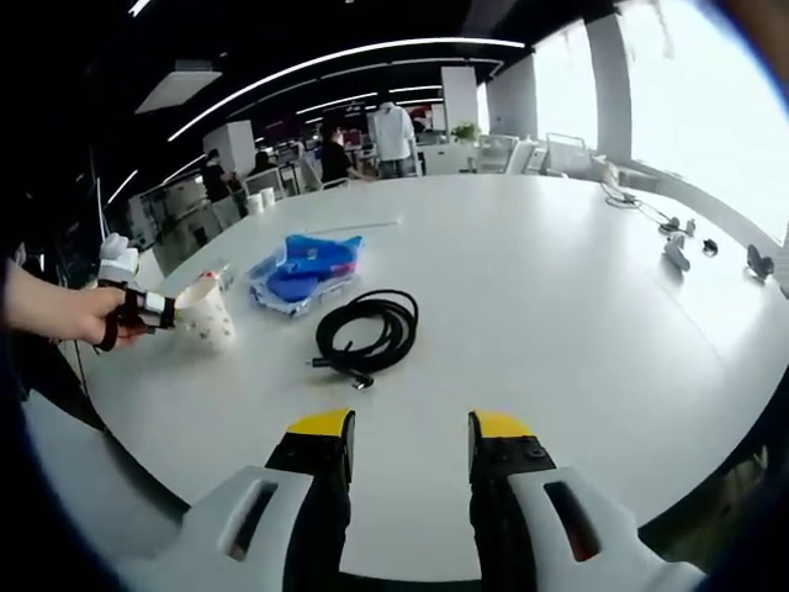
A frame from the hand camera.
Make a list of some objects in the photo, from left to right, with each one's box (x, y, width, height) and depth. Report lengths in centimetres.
white office chair: [244, 168, 42, 32], 236.3 cm
blue plastic package: [247, 234, 115, 82], 37.0 cm
coiled black cable: [311, 290, 108, 98], 25.5 cm
white shirt: [374, 102, 40, 60], 224.7 cm
green potted plant: [451, 122, 29, 21], 290.5 cm
white office chair: [476, 136, 43, 38], 273.1 cm
white office chair: [504, 139, 35, 36], 153.8 cm
white office chair: [546, 133, 47, 46], 159.5 cm

